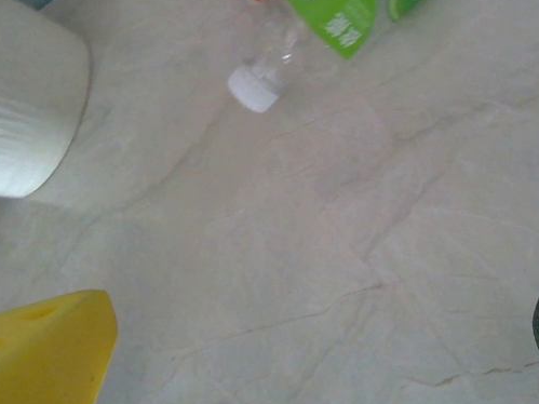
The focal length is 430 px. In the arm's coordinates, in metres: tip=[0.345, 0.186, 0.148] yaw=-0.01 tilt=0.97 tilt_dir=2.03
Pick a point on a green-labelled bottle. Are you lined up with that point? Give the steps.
Green-labelled bottle: pixel (345, 12)
Going straight down, the gripper lands at: (481, 309)
Error right in the picture ≈ -0.040 m
Error up in the picture ≈ 0.154 m
Picture right, in the arm's axes = (cos(yaw), sin(yaw)) = (cos(-0.01), sin(-0.01)) = (1.000, -0.010)
Picture up, in the arm's axes = (-sin(yaw), cos(yaw)) = (0.010, 1.000)
Move = error right × picture right + error up × picture up = -0.040 × (1.000, -0.010) + 0.154 × (0.010, 1.000) = (-0.038, 0.154) m
Goal = tip + move = (0.345, 0.186) + (-0.038, 0.154) = (0.307, 0.340) m
Length of the move = √((-0.038)² + 0.154²) = 0.159 m
Lined up (within 0.02 m)? 0.159 ≥ 0.02, so no
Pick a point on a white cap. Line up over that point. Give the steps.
White cap: pixel (255, 90)
Going straight down, the gripper lands at: (481, 309)
Error right in the picture ≈ -0.110 m
Error up in the picture ≈ 0.131 m
Picture right, in the arm's axes = (cos(yaw), sin(yaw)) = (cos(-0.01), sin(-0.01)) = (1.000, -0.010)
Picture up, in the arm's axes = (-sin(yaw), cos(yaw)) = (0.010, 1.000)
Move = error right × picture right + error up × picture up = -0.110 × (1.000, -0.010) + 0.131 × (0.010, 1.000) = (-0.109, 0.132) m
Goal = tip + move = (0.345, 0.186) + (-0.109, 0.132) = (0.236, 0.318) m
Length of the move = √((-0.109)² + 0.132²) = 0.171 m
Lined up already (within 0.02 m)? 0.171 ≥ 0.02, so no
